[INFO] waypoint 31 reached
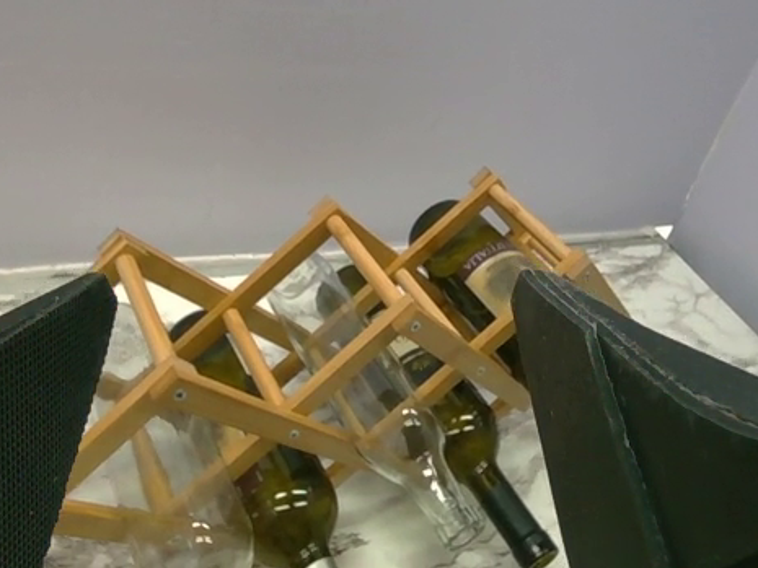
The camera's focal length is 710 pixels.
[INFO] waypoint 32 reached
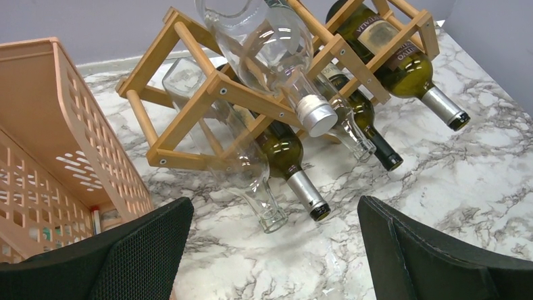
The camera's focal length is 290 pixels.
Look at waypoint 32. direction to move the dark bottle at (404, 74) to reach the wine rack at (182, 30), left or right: left
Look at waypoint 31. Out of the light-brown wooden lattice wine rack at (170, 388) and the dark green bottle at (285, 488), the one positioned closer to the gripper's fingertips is the light-brown wooden lattice wine rack.
